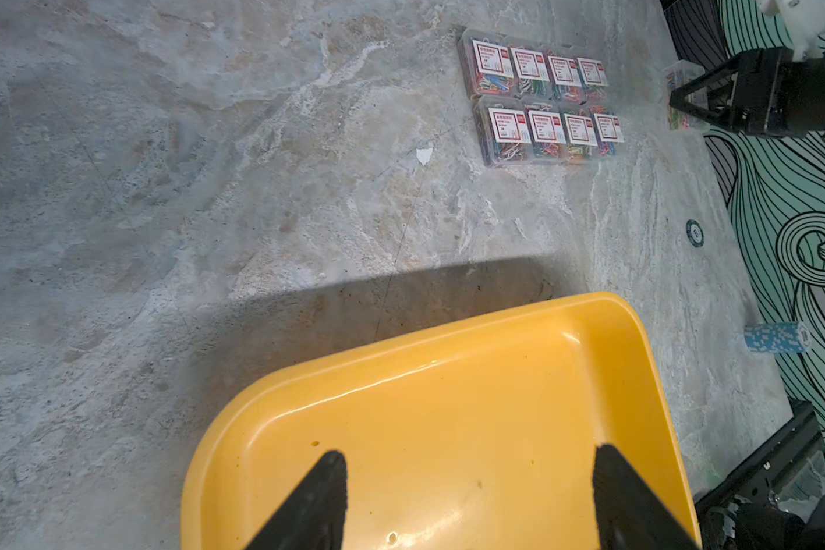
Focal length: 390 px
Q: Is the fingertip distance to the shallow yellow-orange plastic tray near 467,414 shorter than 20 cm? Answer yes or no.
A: No
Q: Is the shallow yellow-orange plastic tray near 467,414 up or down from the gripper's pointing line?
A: Down
